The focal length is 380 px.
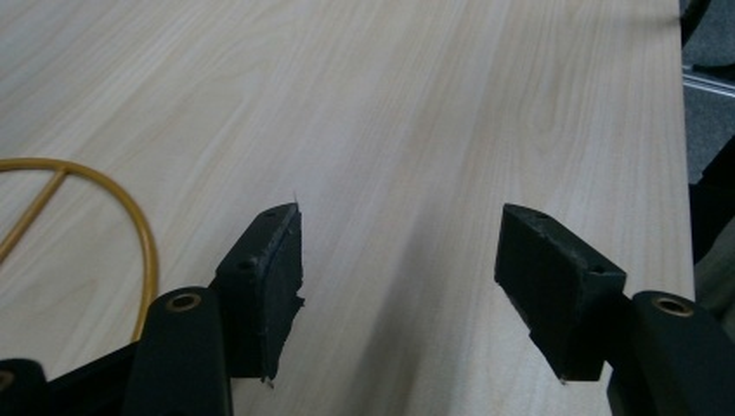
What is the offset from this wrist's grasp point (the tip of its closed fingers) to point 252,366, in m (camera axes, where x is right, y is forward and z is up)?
(-0.032, -0.039, -0.024)

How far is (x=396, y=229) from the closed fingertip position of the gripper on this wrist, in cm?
5.6

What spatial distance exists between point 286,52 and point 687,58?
1608mm

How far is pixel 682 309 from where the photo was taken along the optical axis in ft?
0.21

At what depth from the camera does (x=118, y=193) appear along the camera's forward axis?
17.5 centimetres

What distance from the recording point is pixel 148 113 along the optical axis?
7.97 inches

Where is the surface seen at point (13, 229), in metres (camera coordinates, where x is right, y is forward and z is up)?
(-0.158, 0.166, -0.009)

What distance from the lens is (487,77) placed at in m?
0.22

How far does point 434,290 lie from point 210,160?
0.12 metres

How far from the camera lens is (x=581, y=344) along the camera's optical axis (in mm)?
74

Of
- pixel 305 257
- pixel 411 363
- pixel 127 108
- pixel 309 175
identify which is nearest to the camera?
pixel 411 363

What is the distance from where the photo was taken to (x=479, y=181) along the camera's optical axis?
182 mm

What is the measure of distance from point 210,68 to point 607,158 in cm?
22.3

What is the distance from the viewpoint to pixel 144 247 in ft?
0.53

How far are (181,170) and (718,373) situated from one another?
0.648 ft

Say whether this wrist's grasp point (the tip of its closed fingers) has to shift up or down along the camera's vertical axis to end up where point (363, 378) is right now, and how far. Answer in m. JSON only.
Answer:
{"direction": "down", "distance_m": 0.056}

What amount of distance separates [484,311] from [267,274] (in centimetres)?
10.7

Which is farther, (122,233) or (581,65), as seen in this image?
(581,65)

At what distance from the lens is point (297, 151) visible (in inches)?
7.48

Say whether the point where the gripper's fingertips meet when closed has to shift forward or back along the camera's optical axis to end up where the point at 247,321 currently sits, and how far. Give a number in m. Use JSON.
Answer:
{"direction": "back", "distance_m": 0.041}

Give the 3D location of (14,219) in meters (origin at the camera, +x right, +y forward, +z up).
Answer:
(-0.162, 0.171, -0.005)

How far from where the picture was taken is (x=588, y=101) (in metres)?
0.21

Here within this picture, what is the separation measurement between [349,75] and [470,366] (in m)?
0.16

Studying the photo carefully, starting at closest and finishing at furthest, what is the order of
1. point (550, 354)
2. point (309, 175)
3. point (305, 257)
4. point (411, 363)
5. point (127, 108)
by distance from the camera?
point (550, 354) < point (411, 363) < point (305, 257) < point (309, 175) < point (127, 108)

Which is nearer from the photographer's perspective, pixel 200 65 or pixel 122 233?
pixel 122 233

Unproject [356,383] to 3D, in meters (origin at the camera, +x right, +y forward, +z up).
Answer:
(-0.004, 0.139, -0.065)
